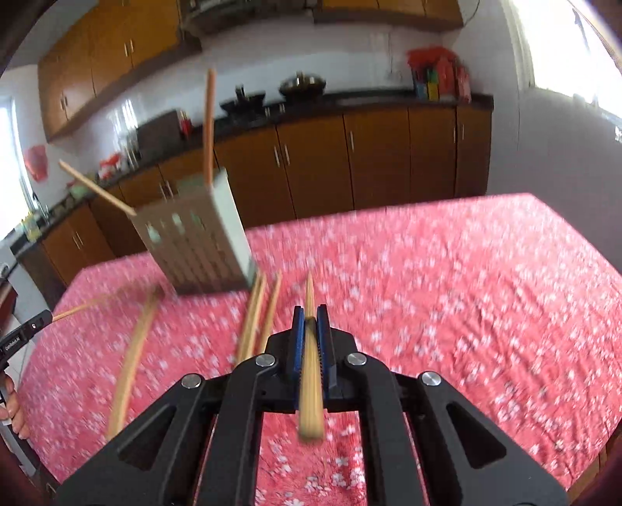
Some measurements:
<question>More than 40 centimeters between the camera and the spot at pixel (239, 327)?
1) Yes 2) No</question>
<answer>2)</answer>
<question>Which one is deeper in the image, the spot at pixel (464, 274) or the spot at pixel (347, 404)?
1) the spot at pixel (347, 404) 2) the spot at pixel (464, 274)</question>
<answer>2)</answer>
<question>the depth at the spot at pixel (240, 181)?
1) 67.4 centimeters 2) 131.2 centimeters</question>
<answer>2)</answer>
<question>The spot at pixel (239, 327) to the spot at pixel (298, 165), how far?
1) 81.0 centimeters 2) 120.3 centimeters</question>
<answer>2)</answer>
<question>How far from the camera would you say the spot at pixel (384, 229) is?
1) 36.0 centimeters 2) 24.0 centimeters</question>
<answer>1)</answer>
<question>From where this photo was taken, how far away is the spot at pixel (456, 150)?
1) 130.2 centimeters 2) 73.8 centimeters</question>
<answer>1)</answer>
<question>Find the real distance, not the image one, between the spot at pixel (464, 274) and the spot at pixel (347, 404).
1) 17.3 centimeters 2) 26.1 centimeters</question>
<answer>2)</answer>
